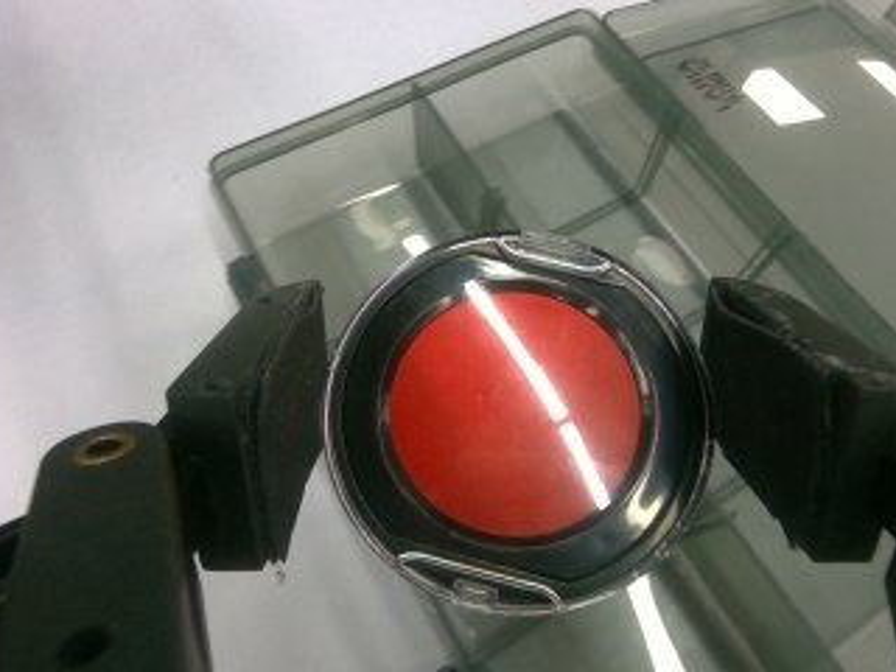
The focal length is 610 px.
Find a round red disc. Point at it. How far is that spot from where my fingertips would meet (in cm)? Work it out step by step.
Where the fingertips would meet: pixel (517, 371), depth ≈ 11.2 cm
Round red disc: pixel (513, 396), depth ≈ 8.6 cm
Forward = object depth − fingertip depth = 8.6 − 11.2 = -2.6 cm
Right of the fingertips ≈ -0.3 cm
Down from the fingertips ≈ 0.2 cm
Straight-line distance = √(forward² + right² + down²) = √((-2.6)² + (-0.3)² + 0.2²) = 2.6 cm
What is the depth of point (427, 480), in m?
0.08
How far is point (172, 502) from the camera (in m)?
0.06
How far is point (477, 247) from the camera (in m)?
0.09
